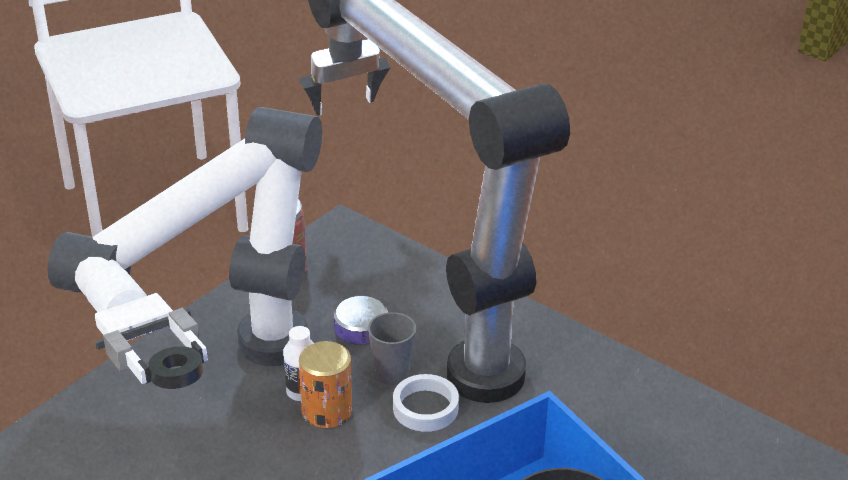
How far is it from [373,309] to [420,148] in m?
1.891

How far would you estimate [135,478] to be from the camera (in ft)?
6.332

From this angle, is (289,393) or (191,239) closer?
(289,393)

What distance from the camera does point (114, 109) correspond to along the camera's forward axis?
3320 millimetres

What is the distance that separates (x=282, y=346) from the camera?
6.893 ft

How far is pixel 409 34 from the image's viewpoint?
194.5 centimetres

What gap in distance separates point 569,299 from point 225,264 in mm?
888

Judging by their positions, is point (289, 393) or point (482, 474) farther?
point (289, 393)

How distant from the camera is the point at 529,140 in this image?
1.738 metres

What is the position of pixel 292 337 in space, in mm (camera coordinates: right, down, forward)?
(-190, 141, 2000)

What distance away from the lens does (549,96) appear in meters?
1.755

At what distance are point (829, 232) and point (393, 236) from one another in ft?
5.750

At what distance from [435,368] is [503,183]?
0.420 meters

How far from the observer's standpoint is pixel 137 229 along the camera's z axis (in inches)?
78.04

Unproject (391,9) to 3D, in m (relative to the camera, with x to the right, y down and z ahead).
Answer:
(-0.047, -0.334, 2.006)

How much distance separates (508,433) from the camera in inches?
74.24

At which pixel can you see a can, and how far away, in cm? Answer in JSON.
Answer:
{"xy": [325, 384], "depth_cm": 195.4}

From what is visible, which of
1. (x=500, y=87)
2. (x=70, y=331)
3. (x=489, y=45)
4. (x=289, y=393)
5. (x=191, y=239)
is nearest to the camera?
(x=500, y=87)
